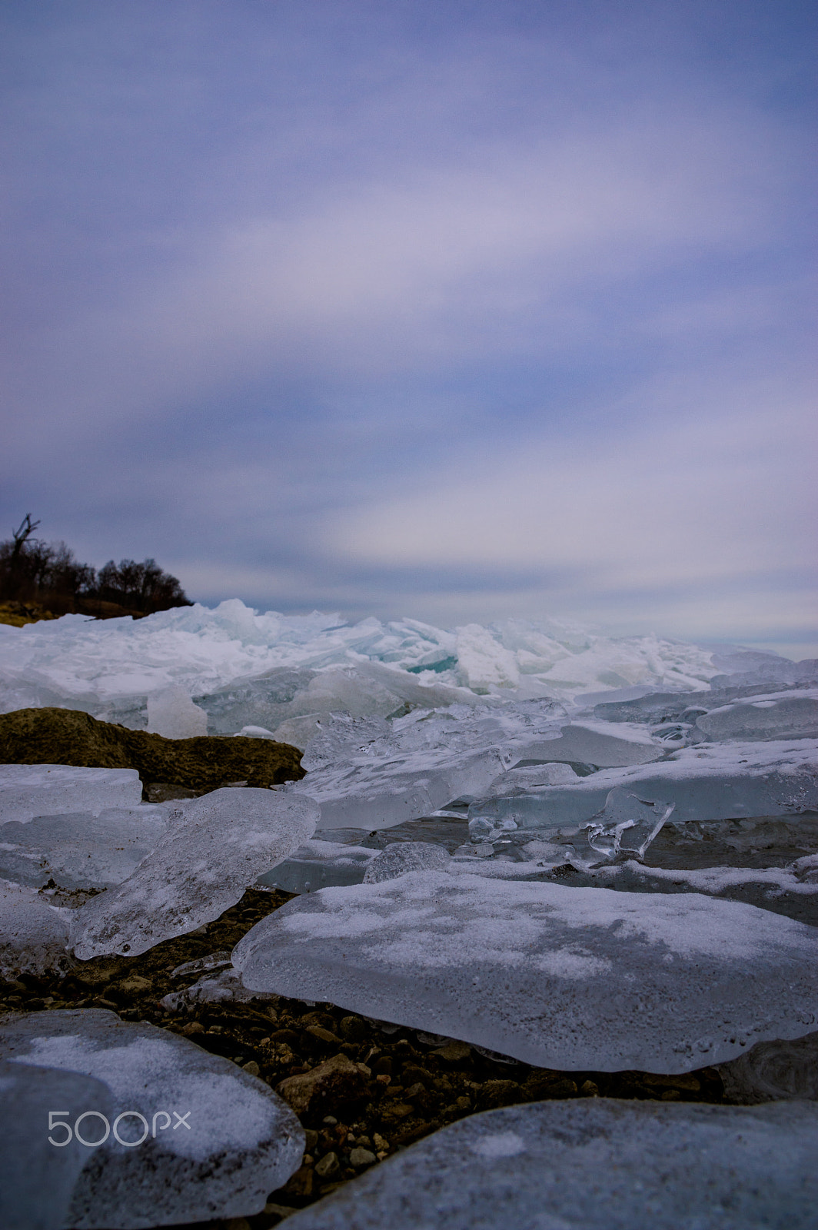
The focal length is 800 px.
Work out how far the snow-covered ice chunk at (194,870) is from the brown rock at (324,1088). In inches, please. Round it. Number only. 23
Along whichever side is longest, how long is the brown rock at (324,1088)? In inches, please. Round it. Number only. 3
